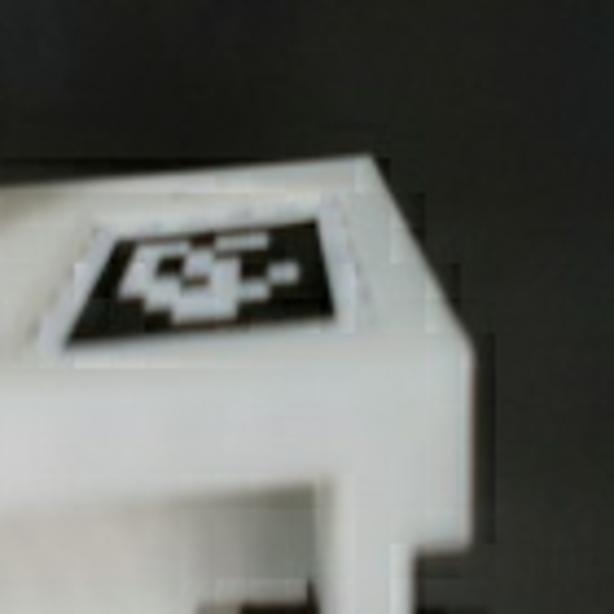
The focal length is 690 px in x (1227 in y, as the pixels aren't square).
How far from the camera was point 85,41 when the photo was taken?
129mm

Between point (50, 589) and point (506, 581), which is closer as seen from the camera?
point (50, 589)

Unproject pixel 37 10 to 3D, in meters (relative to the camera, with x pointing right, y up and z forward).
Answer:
(-0.050, 0.031, 0.127)

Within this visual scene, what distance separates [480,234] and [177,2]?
0.214 ft

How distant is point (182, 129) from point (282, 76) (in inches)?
0.80

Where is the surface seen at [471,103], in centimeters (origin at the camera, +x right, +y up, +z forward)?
(3.2, 2.2, 13.6)

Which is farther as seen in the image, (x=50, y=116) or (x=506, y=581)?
(x=506, y=581)

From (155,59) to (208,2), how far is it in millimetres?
12

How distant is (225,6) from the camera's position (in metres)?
0.13

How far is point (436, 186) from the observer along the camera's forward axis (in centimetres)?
13.9

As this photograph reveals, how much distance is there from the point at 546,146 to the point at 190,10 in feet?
0.23

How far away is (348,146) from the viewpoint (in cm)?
13.6

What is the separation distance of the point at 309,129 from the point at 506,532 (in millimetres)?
68

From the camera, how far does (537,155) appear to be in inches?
5.48

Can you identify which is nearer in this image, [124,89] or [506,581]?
[124,89]

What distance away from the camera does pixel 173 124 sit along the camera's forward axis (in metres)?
0.13

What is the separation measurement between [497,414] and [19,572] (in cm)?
9.7

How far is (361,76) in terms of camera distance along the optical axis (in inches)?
5.26

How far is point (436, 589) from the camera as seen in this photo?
0.16m

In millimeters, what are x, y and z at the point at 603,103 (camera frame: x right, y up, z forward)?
(58, 23, 138)

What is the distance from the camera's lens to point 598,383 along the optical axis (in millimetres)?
150
